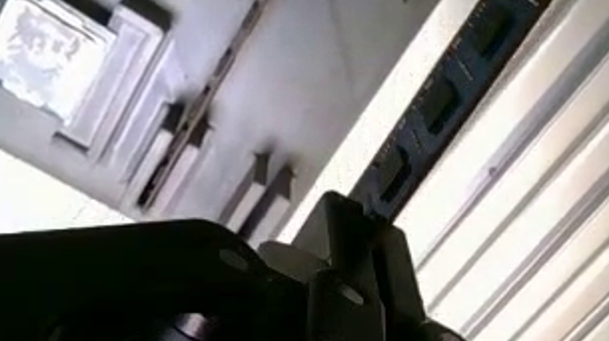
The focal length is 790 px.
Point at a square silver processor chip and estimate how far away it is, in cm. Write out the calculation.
Location: (42, 50)
Opposite edges: (14, 97), (67, 5)
Apparent span = sqrt((67 - 14)**2 + (97 - 5)**2) = 106 px
True span ~ 3.6 cm
Depth = focal length * true span / apparent span = 790 * 3.6 / 106 = 26.8 cm
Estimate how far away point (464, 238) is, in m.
0.315
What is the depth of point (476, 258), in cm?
31.9
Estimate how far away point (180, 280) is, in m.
0.099
